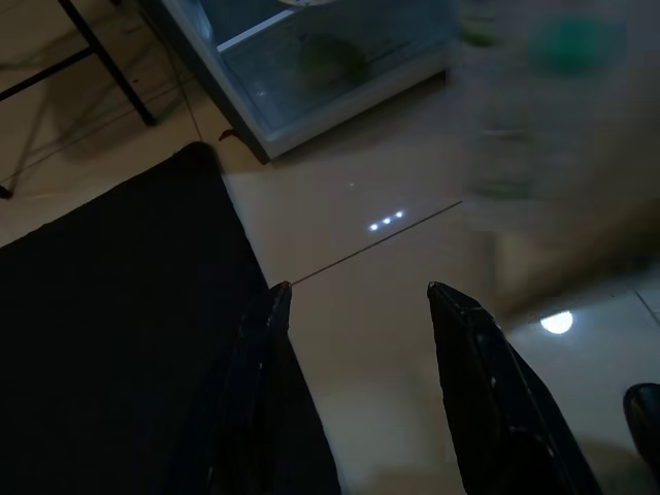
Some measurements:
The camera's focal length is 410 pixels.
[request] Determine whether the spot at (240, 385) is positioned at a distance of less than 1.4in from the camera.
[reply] no
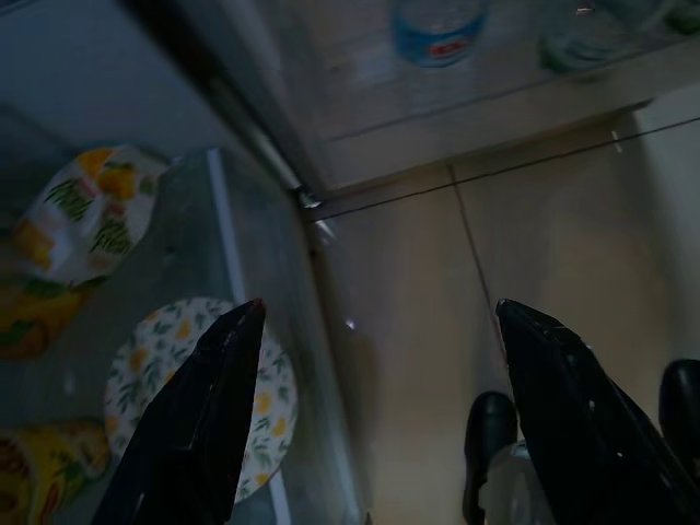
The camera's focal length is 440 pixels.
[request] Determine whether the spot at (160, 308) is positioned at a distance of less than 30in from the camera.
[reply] yes
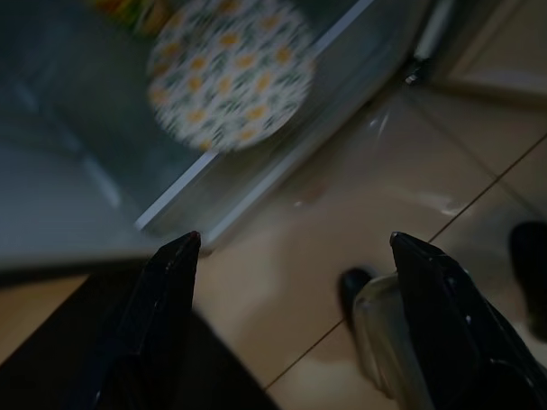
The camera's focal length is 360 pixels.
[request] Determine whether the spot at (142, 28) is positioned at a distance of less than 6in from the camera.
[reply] no
